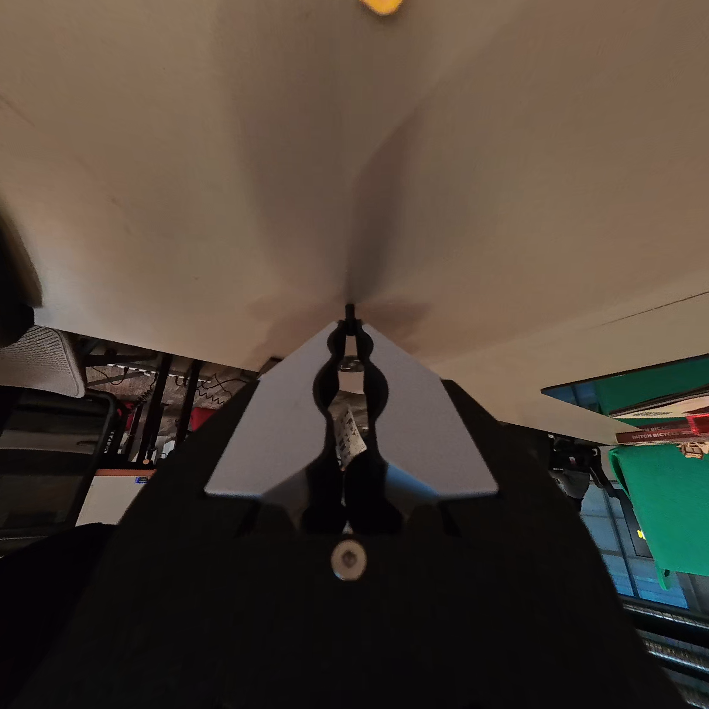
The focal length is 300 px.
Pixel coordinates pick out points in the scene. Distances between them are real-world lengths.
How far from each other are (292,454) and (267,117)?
0.278 feet

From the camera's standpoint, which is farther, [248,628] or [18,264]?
[18,264]

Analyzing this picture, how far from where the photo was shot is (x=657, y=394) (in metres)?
0.314

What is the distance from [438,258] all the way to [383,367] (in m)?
0.056

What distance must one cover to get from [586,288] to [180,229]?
0.586ft

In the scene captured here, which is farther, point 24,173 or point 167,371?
point 167,371

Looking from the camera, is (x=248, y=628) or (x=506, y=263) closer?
(x=248, y=628)

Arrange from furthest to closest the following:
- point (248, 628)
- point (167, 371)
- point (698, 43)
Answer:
point (167, 371), point (698, 43), point (248, 628)

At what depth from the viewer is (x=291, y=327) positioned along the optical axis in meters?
0.178

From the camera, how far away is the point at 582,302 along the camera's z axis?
0.154 metres

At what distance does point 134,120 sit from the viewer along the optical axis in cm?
7.6

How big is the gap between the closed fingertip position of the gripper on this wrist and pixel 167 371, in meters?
2.207

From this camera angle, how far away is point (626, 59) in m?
0.065

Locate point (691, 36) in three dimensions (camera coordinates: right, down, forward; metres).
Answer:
(0.070, -0.066, 0.062)

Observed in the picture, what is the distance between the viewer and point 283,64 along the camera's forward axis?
0.066 metres

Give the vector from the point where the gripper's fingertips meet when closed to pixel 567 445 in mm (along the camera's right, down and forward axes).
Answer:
(2731, 1189, 3669)

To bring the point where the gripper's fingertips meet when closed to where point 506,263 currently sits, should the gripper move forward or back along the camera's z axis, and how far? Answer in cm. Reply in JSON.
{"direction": "back", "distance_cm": 2.6}

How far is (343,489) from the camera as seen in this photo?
17.5cm

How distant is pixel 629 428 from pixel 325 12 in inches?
27.65

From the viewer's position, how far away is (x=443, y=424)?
8.0 centimetres

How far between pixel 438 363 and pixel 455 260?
122 millimetres

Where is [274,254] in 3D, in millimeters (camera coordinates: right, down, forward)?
(-33, -41, 122)

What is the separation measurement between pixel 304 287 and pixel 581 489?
5.038 metres

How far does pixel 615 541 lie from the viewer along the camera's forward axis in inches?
192.79

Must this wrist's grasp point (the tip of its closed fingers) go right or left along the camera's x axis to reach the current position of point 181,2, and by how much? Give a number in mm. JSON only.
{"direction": "left", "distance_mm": 33}

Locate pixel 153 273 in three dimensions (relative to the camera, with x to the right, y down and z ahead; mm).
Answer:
(-89, -36, 132)

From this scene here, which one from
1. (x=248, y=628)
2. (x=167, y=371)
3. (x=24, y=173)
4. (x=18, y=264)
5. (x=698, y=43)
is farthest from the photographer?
(x=167, y=371)
